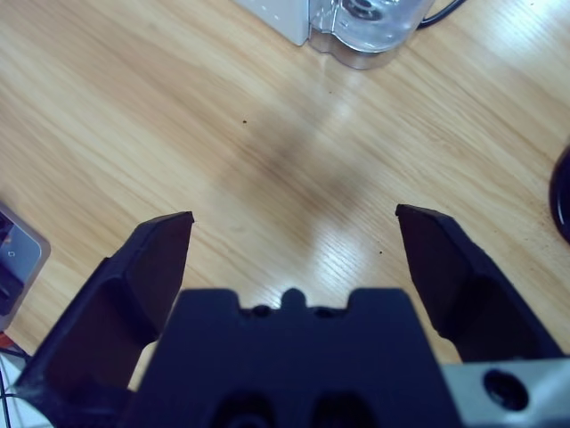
1. distance the point at (102, 130) and the point at (196, 171)
[centimeters]
9.1
2. How far is the point at (251, 291) from the point at (512, 100) in centimeters?
27.0
3. How far is the point at (300, 28) away from the point at (30, 72) in centimeters?
24.8
4. Need the closer of the point at (196, 171) and the point at (468, 313) to the camera.
point at (468, 313)
5. Which one's nearer, the point at (300, 28) or the point at (30, 72)?
point at (300, 28)
6. Distance of the point at (102, 130) from the lens in centimeters?
23.1
